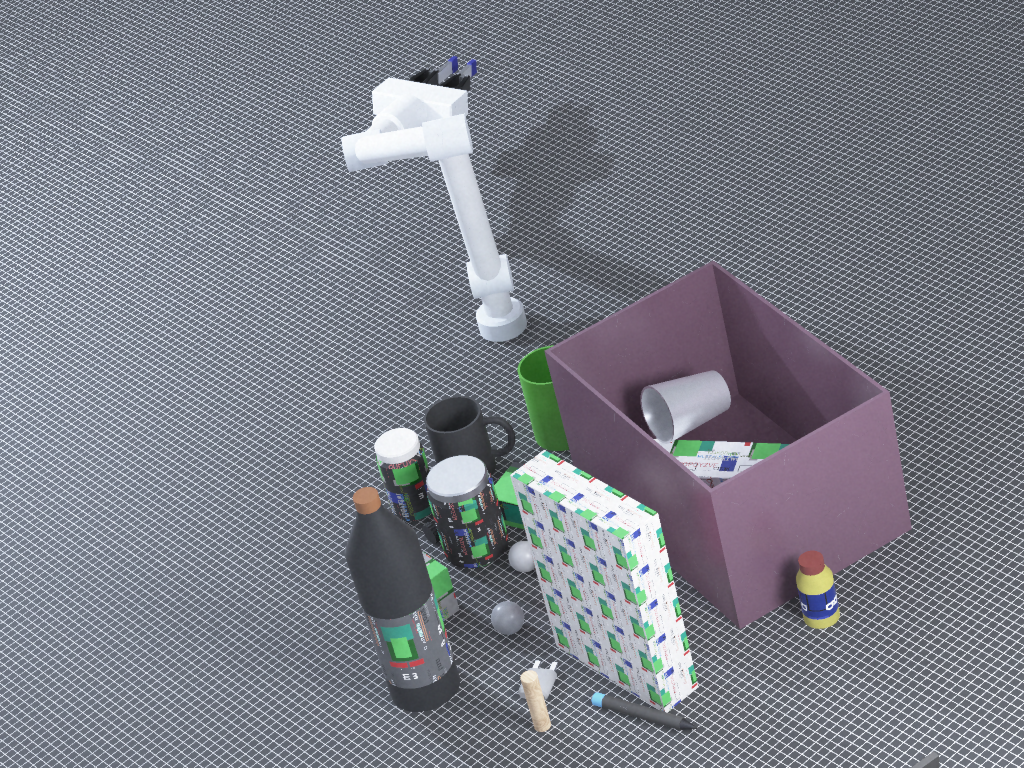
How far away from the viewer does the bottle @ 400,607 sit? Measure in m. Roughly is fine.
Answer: approximately 3.4 m
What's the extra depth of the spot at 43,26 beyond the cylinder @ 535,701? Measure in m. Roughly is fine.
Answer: approximately 1.7 m
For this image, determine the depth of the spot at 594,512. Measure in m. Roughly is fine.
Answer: approximately 3.3 m
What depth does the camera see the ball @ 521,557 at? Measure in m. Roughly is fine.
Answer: approximately 3.6 m
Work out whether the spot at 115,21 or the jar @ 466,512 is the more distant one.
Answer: the spot at 115,21
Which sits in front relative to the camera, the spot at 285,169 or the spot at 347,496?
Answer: the spot at 347,496
